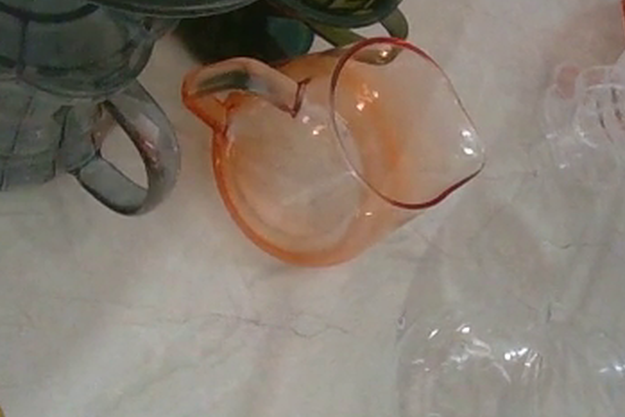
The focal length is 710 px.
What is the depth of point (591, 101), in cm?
49.1
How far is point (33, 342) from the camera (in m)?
0.27
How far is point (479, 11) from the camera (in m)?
0.48
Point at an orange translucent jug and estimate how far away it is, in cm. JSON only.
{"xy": [341, 142], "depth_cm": 27.0}
